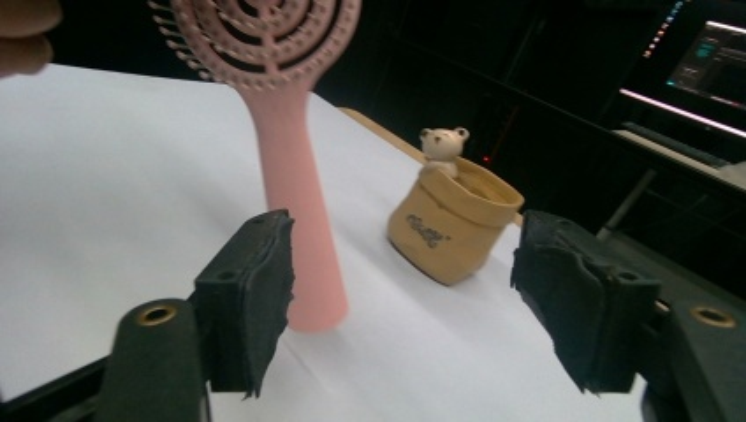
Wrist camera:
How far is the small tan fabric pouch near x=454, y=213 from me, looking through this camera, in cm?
26.8
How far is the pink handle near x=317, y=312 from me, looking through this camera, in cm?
18.6
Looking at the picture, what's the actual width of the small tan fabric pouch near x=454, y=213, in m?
0.073
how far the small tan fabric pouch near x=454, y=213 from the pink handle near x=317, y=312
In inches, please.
5.0
